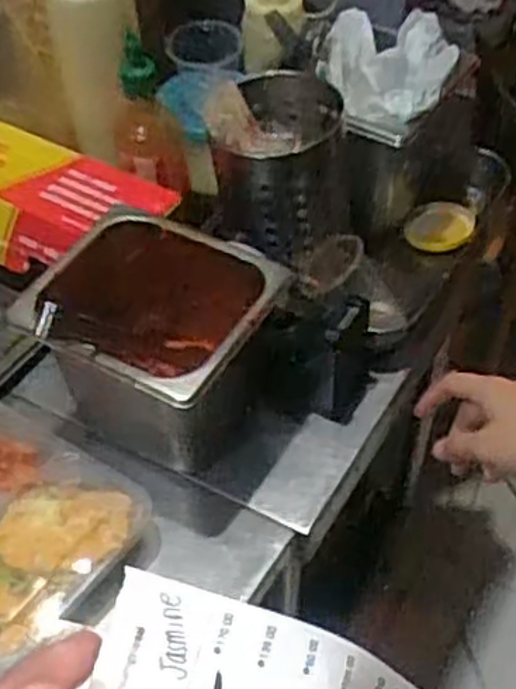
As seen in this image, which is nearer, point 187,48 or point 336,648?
point 336,648

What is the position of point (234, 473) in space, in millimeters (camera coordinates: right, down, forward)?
(-21, 114, 768)

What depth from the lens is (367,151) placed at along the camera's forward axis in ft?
2.866

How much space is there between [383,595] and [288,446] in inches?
33.75

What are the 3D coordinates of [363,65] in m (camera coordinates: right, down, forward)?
(0.101, -0.258, 0.889)

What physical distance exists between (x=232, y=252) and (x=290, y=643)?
548mm

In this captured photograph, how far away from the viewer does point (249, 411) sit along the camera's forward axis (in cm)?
78.6

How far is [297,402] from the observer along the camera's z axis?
801 mm

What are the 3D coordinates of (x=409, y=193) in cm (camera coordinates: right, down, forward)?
(15.8, -15.3, 95.0)

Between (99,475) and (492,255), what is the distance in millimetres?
602

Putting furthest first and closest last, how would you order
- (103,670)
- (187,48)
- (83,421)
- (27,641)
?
(187,48) → (83,421) → (27,641) → (103,670)

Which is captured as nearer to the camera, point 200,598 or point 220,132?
point 200,598

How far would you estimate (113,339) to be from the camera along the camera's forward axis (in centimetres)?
75.9

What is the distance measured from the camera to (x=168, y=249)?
0.729 metres

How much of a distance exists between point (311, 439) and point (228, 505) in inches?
3.87

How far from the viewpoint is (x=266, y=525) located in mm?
718

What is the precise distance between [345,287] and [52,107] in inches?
14.93

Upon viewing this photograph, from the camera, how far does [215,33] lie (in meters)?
0.900

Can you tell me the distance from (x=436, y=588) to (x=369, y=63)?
970 millimetres

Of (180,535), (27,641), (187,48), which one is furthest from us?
(187,48)

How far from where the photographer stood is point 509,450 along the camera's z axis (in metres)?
0.570

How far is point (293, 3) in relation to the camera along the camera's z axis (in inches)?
36.04
